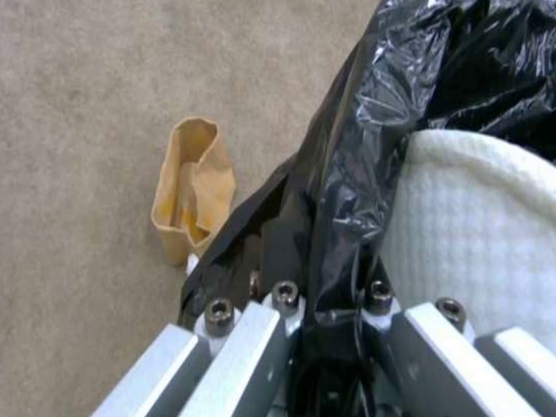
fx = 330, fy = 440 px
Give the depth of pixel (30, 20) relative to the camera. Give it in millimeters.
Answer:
569
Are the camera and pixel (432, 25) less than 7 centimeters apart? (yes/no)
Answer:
no
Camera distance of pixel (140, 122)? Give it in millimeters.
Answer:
554
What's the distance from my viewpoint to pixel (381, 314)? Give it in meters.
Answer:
0.097
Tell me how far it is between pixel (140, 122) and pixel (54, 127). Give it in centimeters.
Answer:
12.4
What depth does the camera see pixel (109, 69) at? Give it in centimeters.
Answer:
57.6
